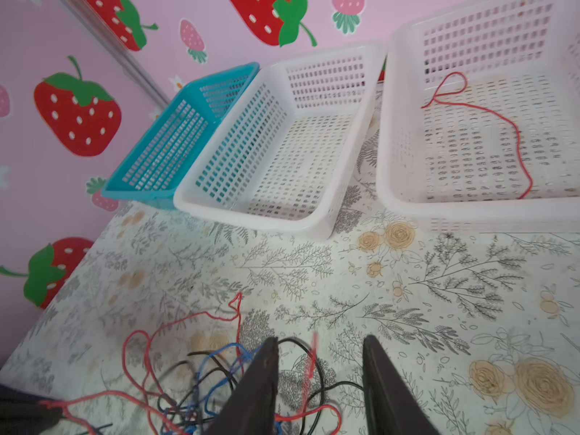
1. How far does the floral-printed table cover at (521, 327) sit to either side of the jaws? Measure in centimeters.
right 19.3
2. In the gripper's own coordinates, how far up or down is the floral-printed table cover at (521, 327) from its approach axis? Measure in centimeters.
down 10.8
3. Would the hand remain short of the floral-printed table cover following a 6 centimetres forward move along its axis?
Yes
